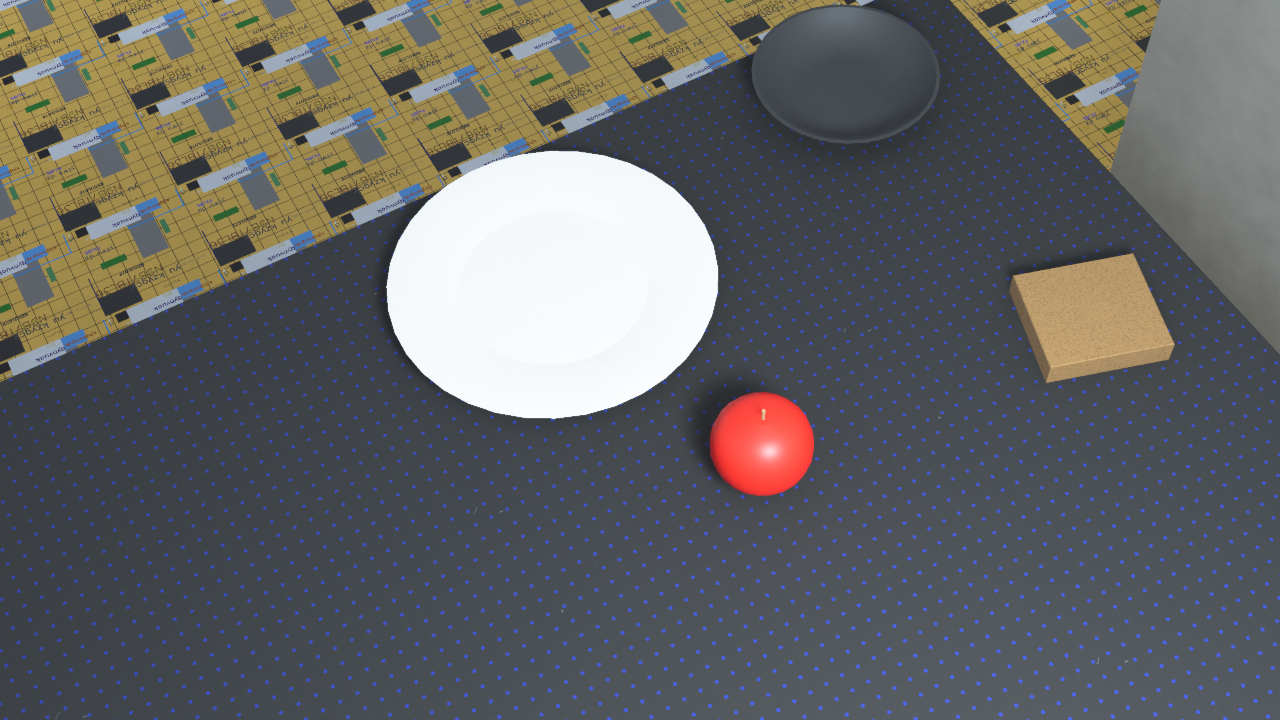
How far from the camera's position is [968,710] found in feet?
3.820

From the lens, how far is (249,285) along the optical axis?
1376 mm

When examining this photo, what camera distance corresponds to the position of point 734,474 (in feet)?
4.004

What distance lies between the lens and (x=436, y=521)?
1.255 m

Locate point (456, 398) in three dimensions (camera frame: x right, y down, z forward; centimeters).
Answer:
(-13.6, 2.9, 131.2)

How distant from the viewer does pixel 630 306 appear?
1.349 meters

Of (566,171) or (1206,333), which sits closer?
(1206,333)

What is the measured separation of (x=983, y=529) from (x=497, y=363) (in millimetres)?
375

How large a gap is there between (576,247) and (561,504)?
0.746 feet

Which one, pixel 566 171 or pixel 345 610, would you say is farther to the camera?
pixel 566 171

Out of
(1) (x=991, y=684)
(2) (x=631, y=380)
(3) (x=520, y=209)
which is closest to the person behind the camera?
(1) (x=991, y=684)

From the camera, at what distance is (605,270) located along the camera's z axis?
136.9cm

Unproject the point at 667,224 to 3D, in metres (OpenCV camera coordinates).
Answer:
(0.022, -0.106, 1.383)

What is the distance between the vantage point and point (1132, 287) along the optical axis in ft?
4.345

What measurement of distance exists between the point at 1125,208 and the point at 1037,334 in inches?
6.38

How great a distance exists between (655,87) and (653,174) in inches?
45.94

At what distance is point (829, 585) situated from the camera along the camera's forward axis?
121.8cm
